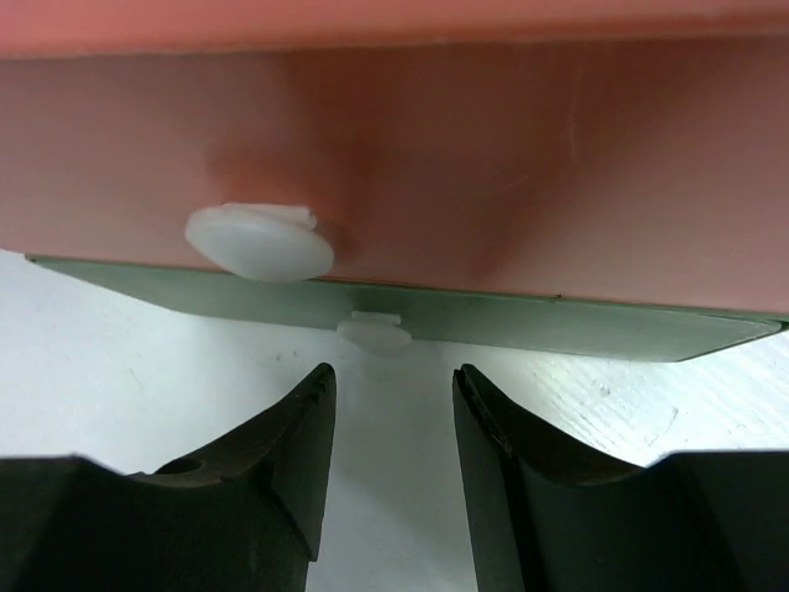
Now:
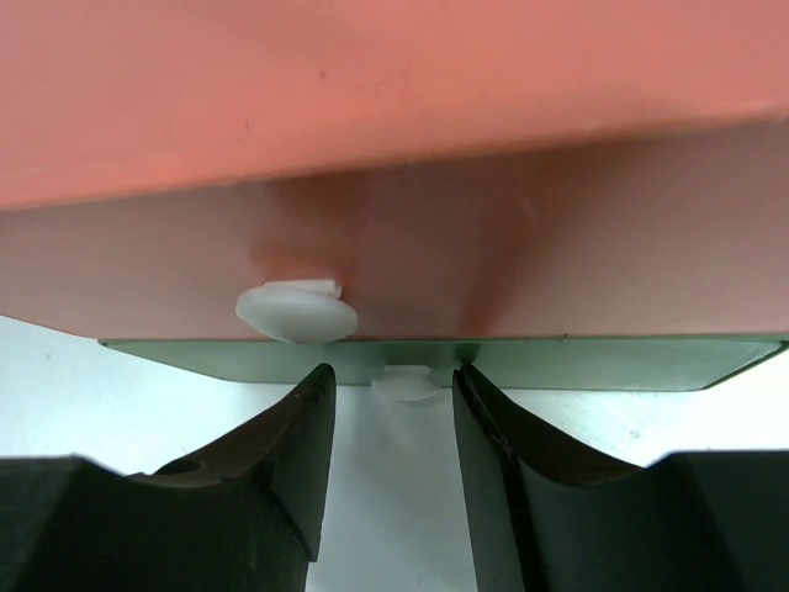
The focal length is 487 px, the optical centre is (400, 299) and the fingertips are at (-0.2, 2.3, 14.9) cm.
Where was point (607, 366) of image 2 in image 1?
[592, 332]
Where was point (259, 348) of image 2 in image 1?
[214, 280]
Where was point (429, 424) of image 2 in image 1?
[398, 380]
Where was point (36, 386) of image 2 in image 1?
out of view
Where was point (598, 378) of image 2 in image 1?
[578, 342]
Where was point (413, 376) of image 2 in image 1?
[383, 326]
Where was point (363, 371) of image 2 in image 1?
[328, 315]
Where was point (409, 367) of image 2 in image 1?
[379, 315]
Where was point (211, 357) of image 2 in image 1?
[158, 285]
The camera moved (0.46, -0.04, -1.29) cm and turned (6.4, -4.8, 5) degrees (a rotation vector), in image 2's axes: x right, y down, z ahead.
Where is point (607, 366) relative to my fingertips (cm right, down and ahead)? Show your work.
In image 1: (592, 332)
Lens distortion: small
With the camera's turn undone = (592, 332) rotated by (-6.4, 4.8, -5) degrees = (648, 370)
Shift in x = 648 − 607 = 41 px
Pixels from centre = 648 − 400 = 248 px
Depth = (focal length × move right − pixels from centre × move ahead) ÷ shift = (487 × 0.46 − 248 × (-1.29)) ÷ 41 = (224.02 − (-319.92)) ÷ 41 = 543.94 ÷ 41 = 13.3 cm
Right of the camera = (x − centre x) × depth ÷ focal length = (607 − 400) × 13.3 ÷ 487 = 5.7 cm
Down from the camera = (y − centre y) × depth ÷ focal length = (366 − 299) × 13.3 ÷ 487 = 1.8 cm
From the fingertips = (right, down, depth) − fingertips = (5.7, 1.8, 13.3) − (-0.2, 2.3, 14.9) = (5.9, -0.5, -1.6) cm
Is that point where the fingertips would close? no
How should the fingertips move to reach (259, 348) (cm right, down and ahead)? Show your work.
In image 1: (214, 280)
Lens distortion: small
With the camera's turn undone = (214, 280) rotated by (-6.4, 4.8, -5) degrees = (260, 348)
Shift in x = 260 − 259 = 1 px, too small to triangulate
Depth by eye ≈ 13.9 cm
Right of the camera = (x − centre x) × depth ÷ focal length = (259 − 400) × 13.9 ÷ 487 = -4.0 cm
Down from the camera = (y − centre y) × depth ÷ focal length = (348 − 299) × 13.9 ÷ 487 = 1.4 cm
From the fingertips = (right, down, depth) − fingertips = (-4.0, 1.4, 13.9) − (-0.2, 2.3, 14.9) = (-3.8, -0.9, -1.0) cm
Is that point where the fingertips would close? maybe
